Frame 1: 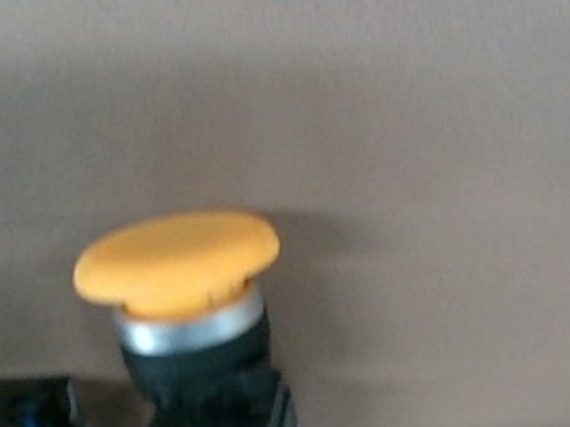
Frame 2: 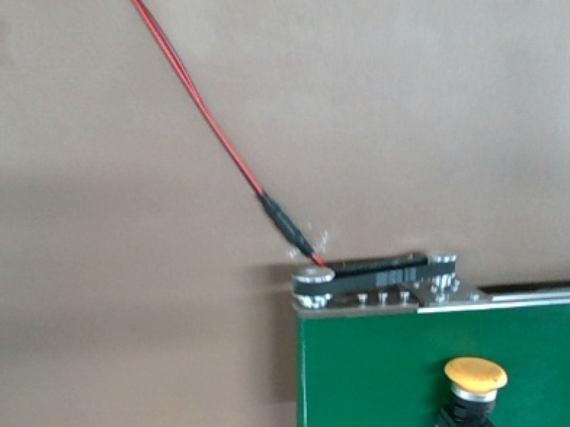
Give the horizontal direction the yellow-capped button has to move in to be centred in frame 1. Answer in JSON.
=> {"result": "right"}
